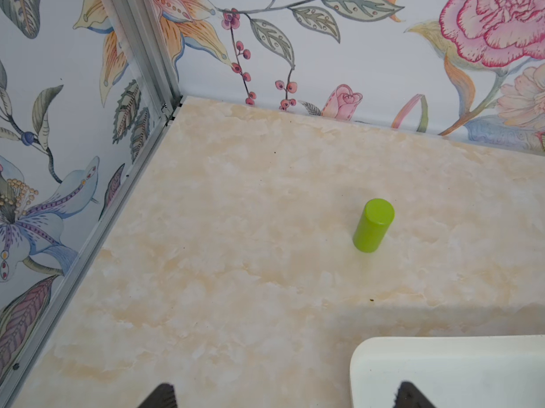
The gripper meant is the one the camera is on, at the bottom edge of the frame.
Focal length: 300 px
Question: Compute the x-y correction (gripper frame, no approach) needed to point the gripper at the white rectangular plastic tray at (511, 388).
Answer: Move 20.1 cm right and 15.0 cm down.

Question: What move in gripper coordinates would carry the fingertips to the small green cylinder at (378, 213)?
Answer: The gripper should go 8.8 cm right, 2.7 cm down and 20.2 cm forward.

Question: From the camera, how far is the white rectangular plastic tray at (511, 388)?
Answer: 26.7 cm from the camera.

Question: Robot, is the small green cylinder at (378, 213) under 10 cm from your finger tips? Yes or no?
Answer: No

